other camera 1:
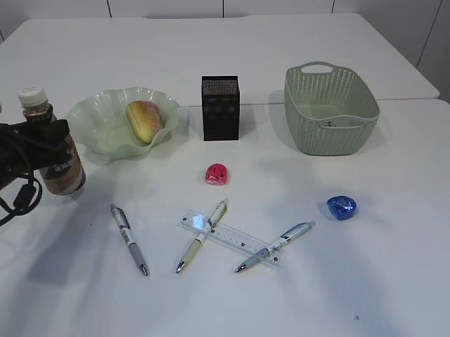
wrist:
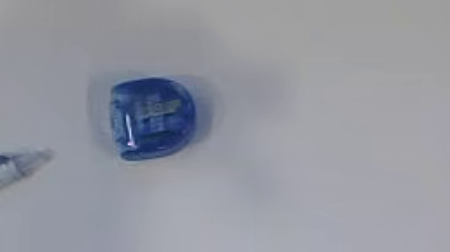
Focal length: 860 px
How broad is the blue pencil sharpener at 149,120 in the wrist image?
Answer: About 4 cm.
